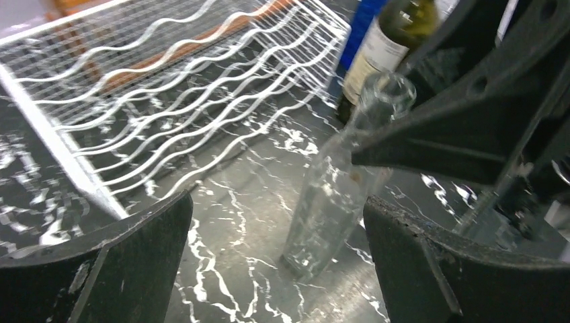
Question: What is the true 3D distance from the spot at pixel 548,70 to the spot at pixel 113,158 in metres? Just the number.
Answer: 0.457

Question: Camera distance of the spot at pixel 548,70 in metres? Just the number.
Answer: 0.112

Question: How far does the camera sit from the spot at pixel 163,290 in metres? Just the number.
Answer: 0.115

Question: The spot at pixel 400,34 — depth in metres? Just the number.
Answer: 0.339

